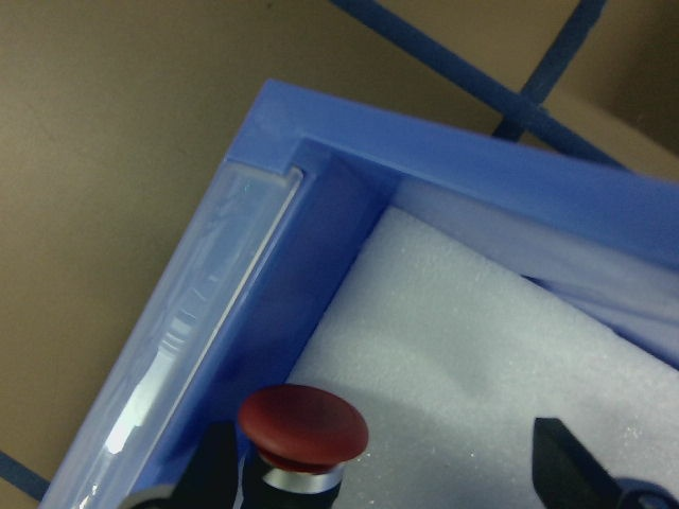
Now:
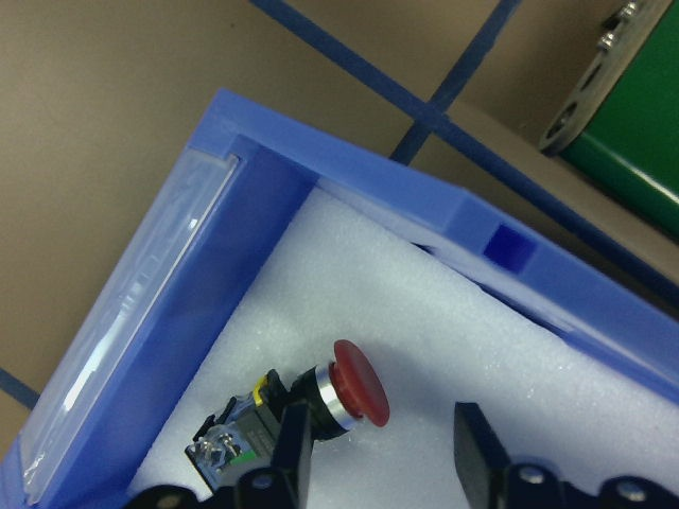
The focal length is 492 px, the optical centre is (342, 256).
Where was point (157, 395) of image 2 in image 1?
hidden
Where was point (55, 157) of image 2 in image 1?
[51, 180]
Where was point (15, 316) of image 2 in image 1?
[6, 382]
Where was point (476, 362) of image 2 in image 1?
[612, 428]
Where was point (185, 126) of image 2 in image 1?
[213, 135]
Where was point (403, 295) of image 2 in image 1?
[512, 344]
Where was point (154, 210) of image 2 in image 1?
[185, 247]
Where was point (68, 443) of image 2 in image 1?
out of view
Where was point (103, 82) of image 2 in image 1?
[109, 83]
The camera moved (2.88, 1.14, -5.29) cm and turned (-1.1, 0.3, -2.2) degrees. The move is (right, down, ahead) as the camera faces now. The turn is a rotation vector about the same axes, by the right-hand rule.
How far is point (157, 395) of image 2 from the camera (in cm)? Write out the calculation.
Match in image 1: hidden, so can't triangulate
Estimated depth ≈ 21.3 cm
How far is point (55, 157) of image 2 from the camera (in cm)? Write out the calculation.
Match in image 1: (51, 180)
Lens distortion: small
Corrected for the turn = (51, 180) rotated by (1.1, -0.3, 2.2) degrees = (50, 159)
Shift in x = 50 − 55 = -5 px, too small to triangulate
Estimated depth ≈ 24.9 cm
